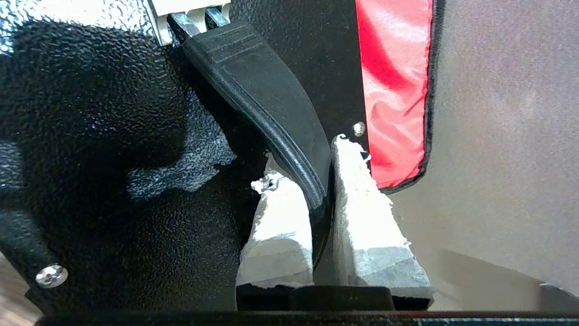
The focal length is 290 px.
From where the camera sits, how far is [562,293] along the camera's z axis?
0.341 metres

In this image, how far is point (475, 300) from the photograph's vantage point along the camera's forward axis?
0.454m

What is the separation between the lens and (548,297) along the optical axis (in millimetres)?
356

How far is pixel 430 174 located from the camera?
39.1 centimetres

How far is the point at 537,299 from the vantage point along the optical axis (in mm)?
369

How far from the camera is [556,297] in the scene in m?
0.349

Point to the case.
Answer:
(113, 149)
